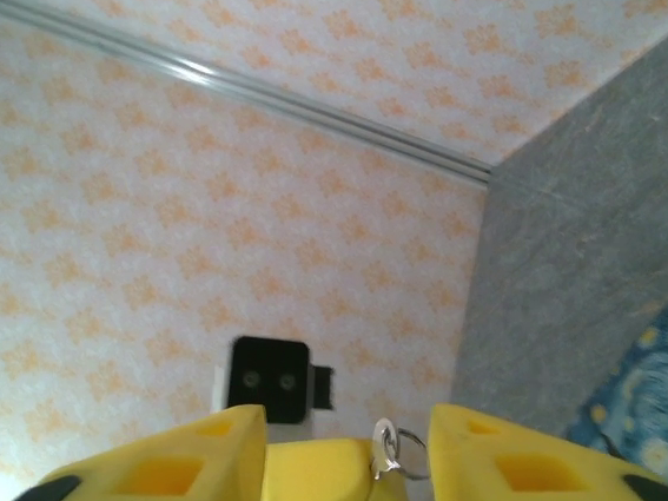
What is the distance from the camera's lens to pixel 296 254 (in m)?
0.813

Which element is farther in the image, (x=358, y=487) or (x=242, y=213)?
(x=242, y=213)

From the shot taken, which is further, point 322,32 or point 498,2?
point 322,32

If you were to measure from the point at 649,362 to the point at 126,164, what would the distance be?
782 millimetres

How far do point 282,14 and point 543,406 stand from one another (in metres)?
0.632

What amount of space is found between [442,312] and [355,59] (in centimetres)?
46.0

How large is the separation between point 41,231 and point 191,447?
0.804 m

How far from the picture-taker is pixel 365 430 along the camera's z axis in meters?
0.764

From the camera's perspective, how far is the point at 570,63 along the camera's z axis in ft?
1.975

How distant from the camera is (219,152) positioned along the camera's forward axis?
83.0 cm

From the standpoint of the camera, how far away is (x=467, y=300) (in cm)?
84.9

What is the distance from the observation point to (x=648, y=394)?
298 mm

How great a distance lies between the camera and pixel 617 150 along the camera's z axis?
20.36 inches

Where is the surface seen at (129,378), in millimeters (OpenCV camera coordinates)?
(-316, 198, 715)

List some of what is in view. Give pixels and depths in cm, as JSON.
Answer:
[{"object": "key", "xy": [384, 447], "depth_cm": 14.3}, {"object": "tin", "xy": [660, 387], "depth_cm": 29.1}]

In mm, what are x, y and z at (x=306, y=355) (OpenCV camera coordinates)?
(-14, 54, 238)

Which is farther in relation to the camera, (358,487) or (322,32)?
(322,32)

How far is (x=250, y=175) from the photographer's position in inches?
32.74
